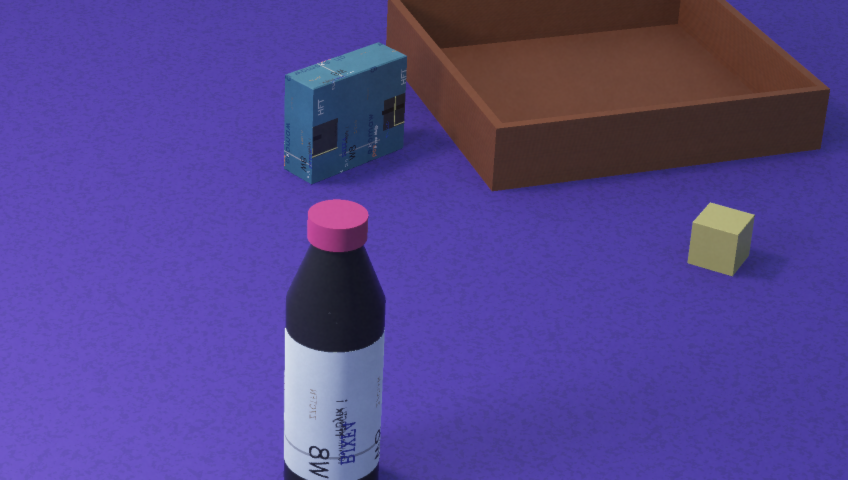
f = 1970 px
Straight-line distance, the bottle near (x=334, y=351) to the tray near (x=599, y=74)? A rough figure will do.

about 0.6 m

will need to grip the box near (x=344, y=112), how wide is it
A rough figure will do.

about 0.1 m

Range to the bottle? A rough figure will do.

about 1.0 m

Width of the cube near (x=721, y=239) greater than 0.08 m?

no

